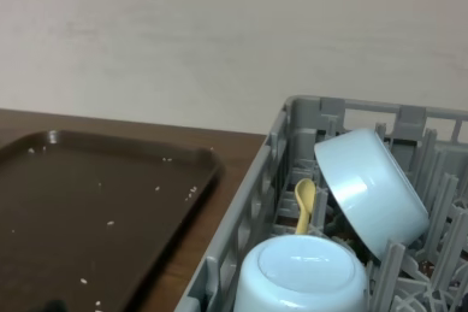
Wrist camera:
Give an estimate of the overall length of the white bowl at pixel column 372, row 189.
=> Approximately 9.9 cm.
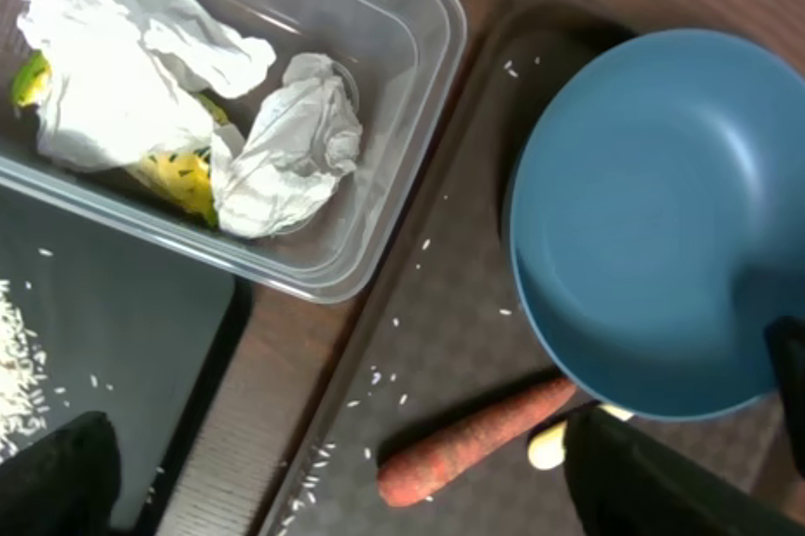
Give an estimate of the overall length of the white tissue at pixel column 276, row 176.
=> Approximately 8.7 cm.
